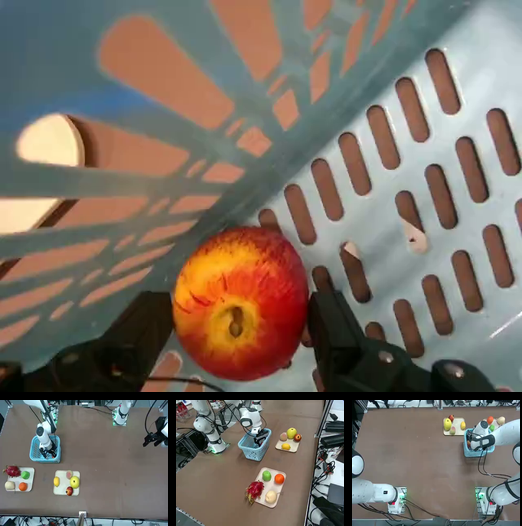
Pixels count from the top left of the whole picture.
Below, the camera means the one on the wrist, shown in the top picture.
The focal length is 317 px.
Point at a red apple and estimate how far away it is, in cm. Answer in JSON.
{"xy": [238, 304], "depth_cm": 11.9}
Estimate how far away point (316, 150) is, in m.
0.185
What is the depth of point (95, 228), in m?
0.091
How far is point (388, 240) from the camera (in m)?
0.184
